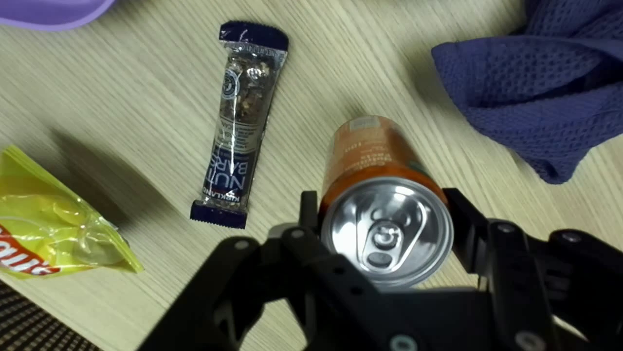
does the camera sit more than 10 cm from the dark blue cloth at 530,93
yes
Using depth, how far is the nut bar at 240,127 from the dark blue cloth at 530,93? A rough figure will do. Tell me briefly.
The distance is about 18 cm.
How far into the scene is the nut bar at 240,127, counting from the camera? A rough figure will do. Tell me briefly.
I'd say 25 cm.
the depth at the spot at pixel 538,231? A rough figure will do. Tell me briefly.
Roughly 31 cm from the viewpoint.
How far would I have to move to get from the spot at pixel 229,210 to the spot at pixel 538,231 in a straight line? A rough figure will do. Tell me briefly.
approx 27 cm
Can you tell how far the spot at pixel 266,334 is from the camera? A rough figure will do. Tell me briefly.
The depth is 37 cm.
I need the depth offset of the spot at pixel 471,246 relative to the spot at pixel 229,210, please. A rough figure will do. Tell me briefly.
Something like -16 cm.
